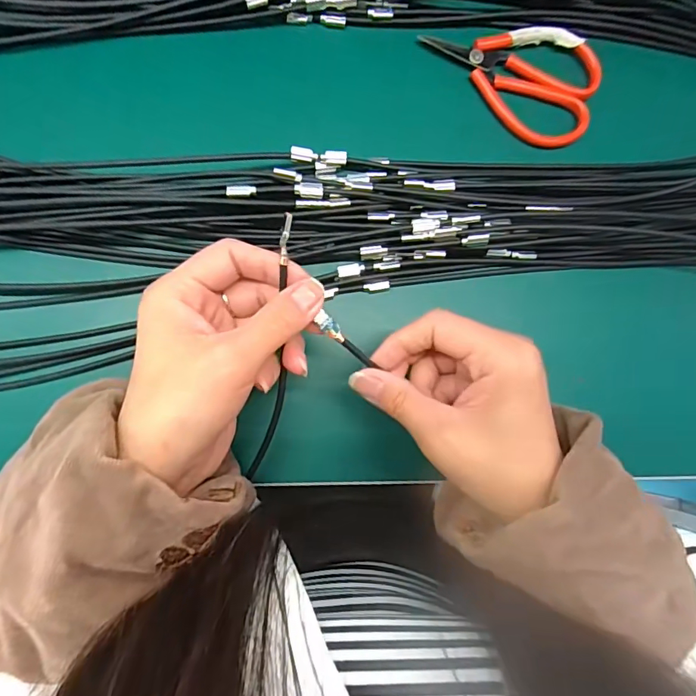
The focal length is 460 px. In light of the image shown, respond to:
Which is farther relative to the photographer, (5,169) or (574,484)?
(5,169)

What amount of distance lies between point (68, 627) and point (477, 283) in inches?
34.53

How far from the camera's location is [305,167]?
11.61 inches

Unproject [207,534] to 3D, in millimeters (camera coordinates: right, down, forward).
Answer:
(-63, 83, 206)

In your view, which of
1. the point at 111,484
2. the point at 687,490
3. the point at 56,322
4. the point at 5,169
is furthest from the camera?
the point at 687,490

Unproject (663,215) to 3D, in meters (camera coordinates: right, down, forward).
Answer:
(0.208, -0.087, 0.303)

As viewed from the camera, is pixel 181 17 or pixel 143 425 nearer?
pixel 143 425

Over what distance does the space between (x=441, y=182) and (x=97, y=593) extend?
28.4 cm

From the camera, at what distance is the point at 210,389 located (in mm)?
196

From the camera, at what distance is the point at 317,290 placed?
227 millimetres

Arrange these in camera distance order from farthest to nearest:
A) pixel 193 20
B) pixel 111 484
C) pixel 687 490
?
pixel 687 490 > pixel 193 20 > pixel 111 484

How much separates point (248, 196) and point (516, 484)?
0.691 ft

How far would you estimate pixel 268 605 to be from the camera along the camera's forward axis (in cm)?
19.6

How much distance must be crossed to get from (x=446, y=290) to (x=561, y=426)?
2.497 feet

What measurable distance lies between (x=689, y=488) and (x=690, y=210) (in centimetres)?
112.0

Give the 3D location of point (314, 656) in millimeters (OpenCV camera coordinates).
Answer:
(-13, 117, 174)

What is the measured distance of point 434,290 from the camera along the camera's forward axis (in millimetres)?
1001

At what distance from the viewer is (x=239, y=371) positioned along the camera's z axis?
20.1cm

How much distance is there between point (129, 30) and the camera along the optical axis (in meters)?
0.285

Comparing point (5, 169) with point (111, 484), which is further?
point (5, 169)

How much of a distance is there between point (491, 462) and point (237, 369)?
0.123 meters

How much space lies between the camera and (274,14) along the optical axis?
0.975 ft

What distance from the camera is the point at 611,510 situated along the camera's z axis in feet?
0.670
